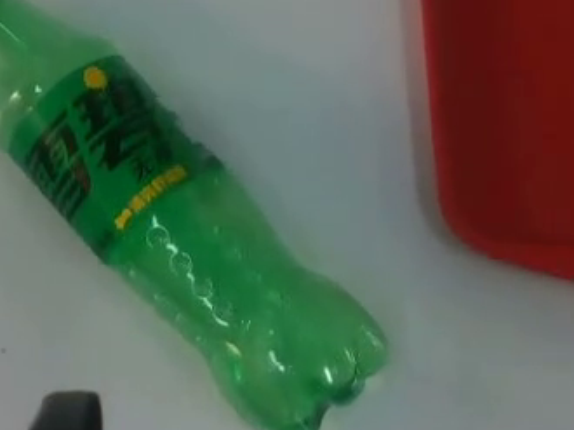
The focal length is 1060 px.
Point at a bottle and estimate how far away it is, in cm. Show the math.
Position in the image: (293, 349)
Edges: (80, 235), (185, 135)
Size in pixels = √((185 - 80)² + (235 - 135)²) = 145 px
Real size ≈ 5.5 cm
Distance = focal length · real size / size in pixels = 1060 · 5.5 / 145 = 40.2 cm
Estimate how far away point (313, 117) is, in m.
0.462
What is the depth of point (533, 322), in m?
0.435
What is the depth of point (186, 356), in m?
0.427
